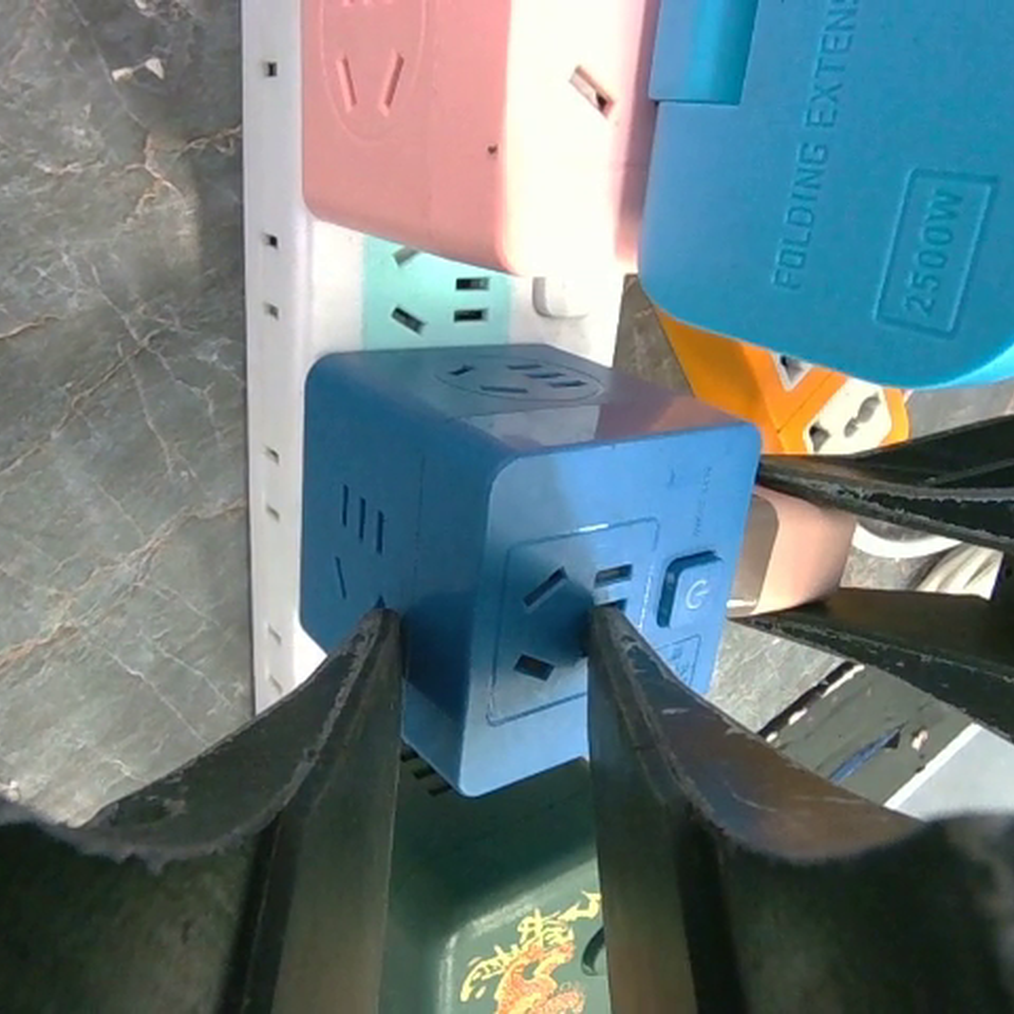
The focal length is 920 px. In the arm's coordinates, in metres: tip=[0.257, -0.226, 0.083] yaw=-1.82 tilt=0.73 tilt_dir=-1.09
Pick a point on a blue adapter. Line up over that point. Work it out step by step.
Blue adapter: at (531, 486)
Where the gripper would land: (492, 624)
Error right in the image ≈ -0.001 m
Error up in the image ≈ 0.029 m
Image right, in the arm's axes = (cos(yaw), sin(yaw)) = (cos(-1.82), sin(-1.82)) = (-0.247, -0.969)
Image up, in the arm's axes = (-sin(yaw), cos(yaw)) = (0.969, -0.247)
Move = error right × image right + error up × image up = -0.001 × (-0.247, -0.969) + 0.029 × (0.969, -0.247) = (0.028, -0.006) m
Goal = tip + move = (0.257, -0.226) + (0.028, -0.006) = (0.285, -0.232) m
Distance to move = √(0.028² + (-0.006)²) = 0.029 m
Lined up before the move (within 0.02 m)? 0.029 ≥ 0.02, so no
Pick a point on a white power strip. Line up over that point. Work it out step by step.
White power strip: at (307, 254)
Where the gripper would land: (492, 624)
Error right in the image ≈ -0.008 m
Error up in the image ≈ 0.054 m
Image right, in the arm's axes = (cos(yaw), sin(yaw)) = (cos(-1.82), sin(-1.82)) = (-0.247, -0.969)
Image up, in the arm's axes = (-sin(yaw), cos(yaw)) = (0.969, -0.247)
Move = error right × image right + error up × image up = -0.008 × (-0.247, -0.969) + 0.054 × (0.969, -0.247) = (0.054, -0.006) m
Goal = tip + move = (0.257, -0.226) + (0.054, -0.006) = (0.311, -0.232) m
Distance to move = √(0.054² + (-0.006)²) = 0.054 m
Lined up before the move (within 0.02 m)? 0.054 ≥ 0.02, so no
